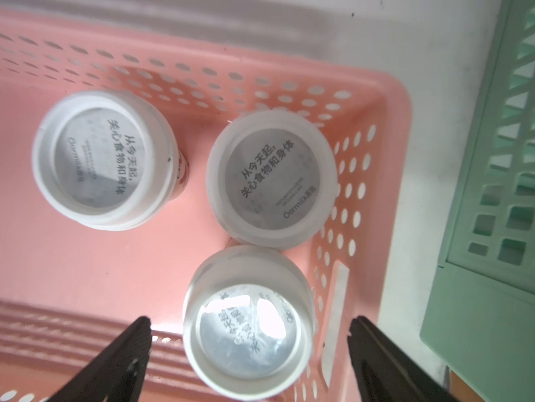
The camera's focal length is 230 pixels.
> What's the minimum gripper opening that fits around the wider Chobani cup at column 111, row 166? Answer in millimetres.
69
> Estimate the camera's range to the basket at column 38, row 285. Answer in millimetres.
197
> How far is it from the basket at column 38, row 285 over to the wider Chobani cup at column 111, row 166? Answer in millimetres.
162
